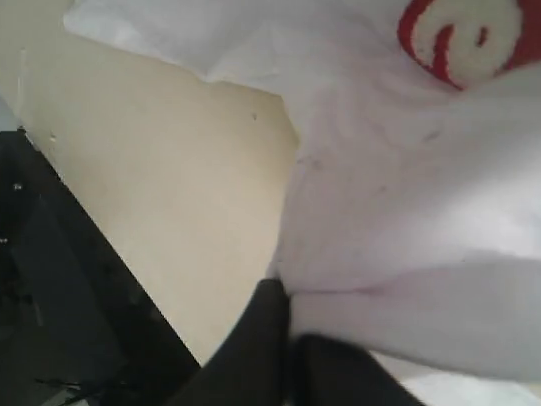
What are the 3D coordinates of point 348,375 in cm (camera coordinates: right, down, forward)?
(1.2, 2.7, 7.7)

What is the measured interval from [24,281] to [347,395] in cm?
58.2

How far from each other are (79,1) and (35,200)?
19.8cm

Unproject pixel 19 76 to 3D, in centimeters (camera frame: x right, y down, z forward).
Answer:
(-27.3, -13.8, 54.5)

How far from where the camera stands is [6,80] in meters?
0.570

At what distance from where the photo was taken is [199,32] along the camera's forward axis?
0.348 metres

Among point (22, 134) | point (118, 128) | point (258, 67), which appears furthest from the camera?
point (22, 134)

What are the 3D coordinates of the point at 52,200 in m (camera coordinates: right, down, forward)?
(-0.215, -0.003, 0.498)

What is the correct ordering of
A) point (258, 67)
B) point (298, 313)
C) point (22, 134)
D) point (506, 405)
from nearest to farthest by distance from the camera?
1. point (298, 313)
2. point (506, 405)
3. point (258, 67)
4. point (22, 134)

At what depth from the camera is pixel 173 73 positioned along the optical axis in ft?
1.214

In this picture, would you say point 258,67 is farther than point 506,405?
Yes

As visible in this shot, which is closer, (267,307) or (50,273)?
(267,307)

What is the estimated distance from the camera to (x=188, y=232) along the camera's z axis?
1.217 feet

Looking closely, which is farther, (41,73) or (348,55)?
(41,73)

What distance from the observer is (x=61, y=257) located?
1.678 ft

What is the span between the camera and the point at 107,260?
0.505 m

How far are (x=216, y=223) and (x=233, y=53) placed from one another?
117mm

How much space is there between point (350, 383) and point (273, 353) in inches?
0.58

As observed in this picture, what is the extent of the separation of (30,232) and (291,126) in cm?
35.5

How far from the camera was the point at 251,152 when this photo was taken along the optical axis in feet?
1.056

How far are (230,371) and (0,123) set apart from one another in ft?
1.981

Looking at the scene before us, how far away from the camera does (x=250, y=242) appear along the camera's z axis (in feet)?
1.078

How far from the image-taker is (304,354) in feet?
0.284
